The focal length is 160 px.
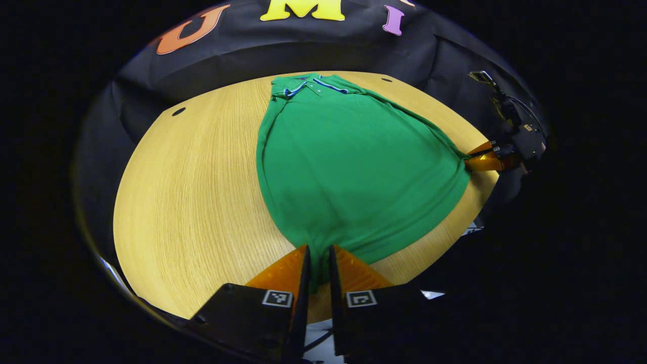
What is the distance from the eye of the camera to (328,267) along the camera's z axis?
12.0 cm

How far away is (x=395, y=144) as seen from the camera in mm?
221

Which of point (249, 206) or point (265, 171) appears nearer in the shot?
point (249, 206)

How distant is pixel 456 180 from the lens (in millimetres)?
188

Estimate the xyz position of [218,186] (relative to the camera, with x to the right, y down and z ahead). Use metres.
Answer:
(-0.124, 0.001, 0.164)

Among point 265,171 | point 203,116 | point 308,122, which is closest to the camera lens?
point 265,171

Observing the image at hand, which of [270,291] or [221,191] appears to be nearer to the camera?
[270,291]

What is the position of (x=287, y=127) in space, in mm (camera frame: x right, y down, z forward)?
(-54, -101, 230)

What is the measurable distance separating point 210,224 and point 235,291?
0.110m

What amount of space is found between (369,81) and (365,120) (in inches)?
14.27

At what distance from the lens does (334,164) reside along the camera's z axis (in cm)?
19.1

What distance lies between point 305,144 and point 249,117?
0.150 meters

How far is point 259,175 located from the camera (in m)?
0.174

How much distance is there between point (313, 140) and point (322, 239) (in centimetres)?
14.6

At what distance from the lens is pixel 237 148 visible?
0.666ft

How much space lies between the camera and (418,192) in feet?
0.571

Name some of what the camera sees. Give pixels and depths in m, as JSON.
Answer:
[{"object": "wooden counter", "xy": [202, 202], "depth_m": 0.150}, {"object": "shirt", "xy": [349, 167], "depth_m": 0.190}]

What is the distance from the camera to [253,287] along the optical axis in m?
0.063
